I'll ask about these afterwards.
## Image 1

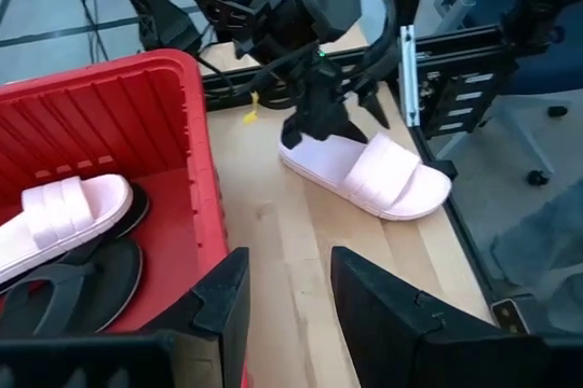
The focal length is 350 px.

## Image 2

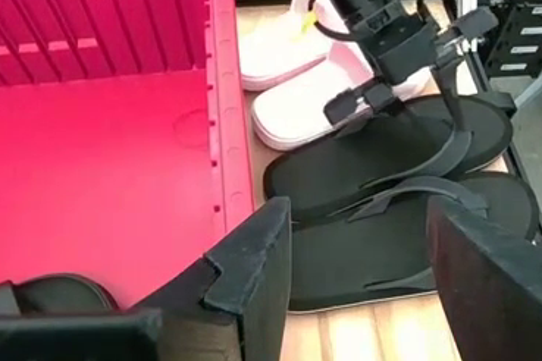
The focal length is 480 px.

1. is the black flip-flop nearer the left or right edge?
right
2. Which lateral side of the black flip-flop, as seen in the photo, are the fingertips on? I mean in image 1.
right
